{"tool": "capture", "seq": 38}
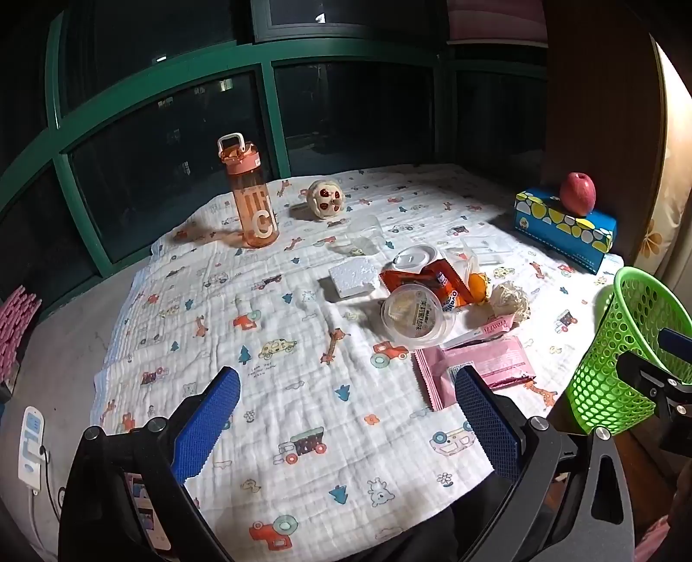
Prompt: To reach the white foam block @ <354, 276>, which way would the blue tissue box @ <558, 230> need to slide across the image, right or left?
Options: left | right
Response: left

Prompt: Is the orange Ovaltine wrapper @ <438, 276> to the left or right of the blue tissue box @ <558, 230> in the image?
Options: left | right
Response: left

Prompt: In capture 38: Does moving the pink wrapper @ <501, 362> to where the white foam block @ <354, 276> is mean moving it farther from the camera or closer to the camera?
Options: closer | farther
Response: farther

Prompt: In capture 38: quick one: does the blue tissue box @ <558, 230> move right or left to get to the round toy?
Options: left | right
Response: left

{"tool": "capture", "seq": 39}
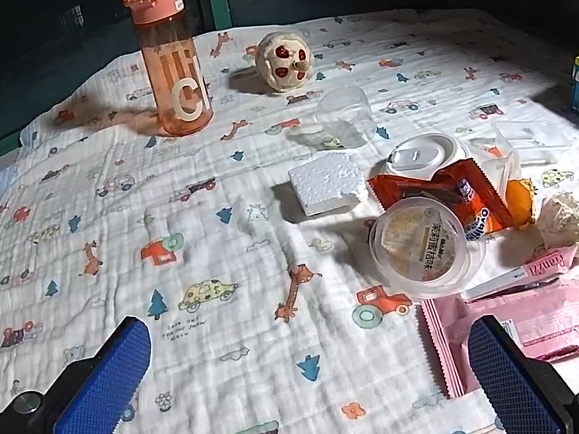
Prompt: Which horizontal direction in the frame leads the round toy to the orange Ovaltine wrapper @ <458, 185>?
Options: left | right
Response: right

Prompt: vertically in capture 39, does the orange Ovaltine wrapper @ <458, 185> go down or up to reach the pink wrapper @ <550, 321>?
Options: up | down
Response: down

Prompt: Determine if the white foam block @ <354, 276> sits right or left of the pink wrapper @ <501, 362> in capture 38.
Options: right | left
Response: left

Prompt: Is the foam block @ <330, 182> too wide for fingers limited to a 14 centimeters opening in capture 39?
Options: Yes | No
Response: No

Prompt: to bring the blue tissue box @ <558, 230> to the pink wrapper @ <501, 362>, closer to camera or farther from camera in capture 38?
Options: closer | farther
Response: closer

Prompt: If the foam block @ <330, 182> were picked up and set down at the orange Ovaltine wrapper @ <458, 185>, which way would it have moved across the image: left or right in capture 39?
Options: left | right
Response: right

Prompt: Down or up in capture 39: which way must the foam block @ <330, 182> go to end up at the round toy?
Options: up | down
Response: up

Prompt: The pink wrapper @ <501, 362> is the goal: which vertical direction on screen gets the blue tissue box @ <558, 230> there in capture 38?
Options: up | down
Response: down

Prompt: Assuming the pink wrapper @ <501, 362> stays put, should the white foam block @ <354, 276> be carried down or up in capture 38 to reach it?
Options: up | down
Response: down

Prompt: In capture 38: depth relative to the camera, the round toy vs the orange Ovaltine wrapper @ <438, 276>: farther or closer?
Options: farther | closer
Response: farther

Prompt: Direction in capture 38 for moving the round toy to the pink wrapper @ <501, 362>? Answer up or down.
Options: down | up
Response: down

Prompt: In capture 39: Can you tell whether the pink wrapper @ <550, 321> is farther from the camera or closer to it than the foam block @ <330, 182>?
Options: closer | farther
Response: closer

